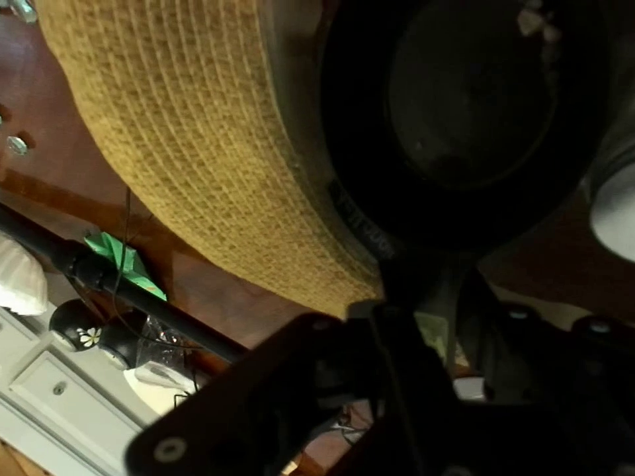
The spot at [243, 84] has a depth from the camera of 150 mm.
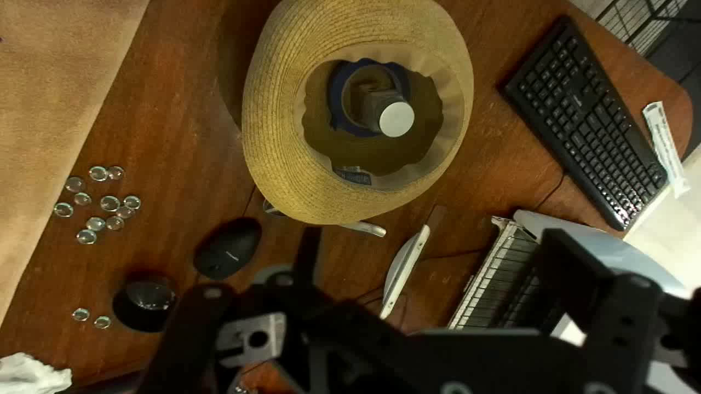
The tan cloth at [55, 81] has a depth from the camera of 435 mm.
